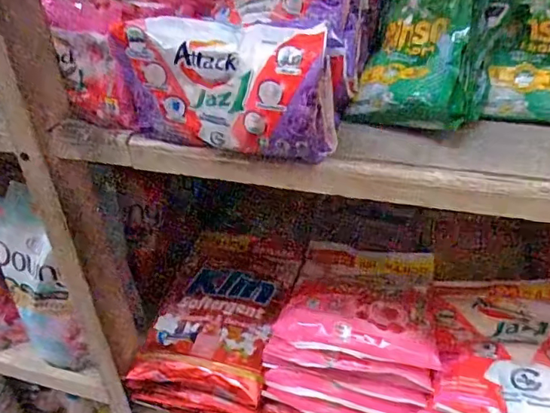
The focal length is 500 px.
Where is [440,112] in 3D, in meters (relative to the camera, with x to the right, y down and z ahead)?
(0.113, -0.064, 0.340)

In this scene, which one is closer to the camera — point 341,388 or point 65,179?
point 65,179

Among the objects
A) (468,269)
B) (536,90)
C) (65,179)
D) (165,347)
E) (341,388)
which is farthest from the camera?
(468,269)

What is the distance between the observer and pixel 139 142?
38.4 centimetres

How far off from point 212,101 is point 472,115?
7.59 inches

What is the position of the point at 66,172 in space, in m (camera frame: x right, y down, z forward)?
(-0.177, -0.029, 0.423)

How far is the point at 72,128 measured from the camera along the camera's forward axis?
0.422 metres

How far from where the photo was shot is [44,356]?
0.639m

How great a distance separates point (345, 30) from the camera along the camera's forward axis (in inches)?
14.90

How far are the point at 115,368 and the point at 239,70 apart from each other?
0.374 metres

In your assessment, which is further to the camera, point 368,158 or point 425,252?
point 425,252

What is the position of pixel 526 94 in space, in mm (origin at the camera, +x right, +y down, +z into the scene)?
(186, -83, 370)

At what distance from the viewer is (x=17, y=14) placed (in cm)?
36.6

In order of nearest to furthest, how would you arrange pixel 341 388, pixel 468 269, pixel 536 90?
pixel 536 90, pixel 341 388, pixel 468 269

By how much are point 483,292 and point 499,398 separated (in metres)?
0.164

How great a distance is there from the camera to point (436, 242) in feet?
2.142

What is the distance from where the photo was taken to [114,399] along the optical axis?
1.824 feet

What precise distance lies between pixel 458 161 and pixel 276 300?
323mm

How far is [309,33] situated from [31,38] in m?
0.220

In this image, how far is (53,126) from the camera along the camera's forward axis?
409 millimetres

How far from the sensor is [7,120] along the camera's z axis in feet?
1.292

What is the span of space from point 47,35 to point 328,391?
409 mm

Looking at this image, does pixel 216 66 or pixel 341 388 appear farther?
pixel 341 388
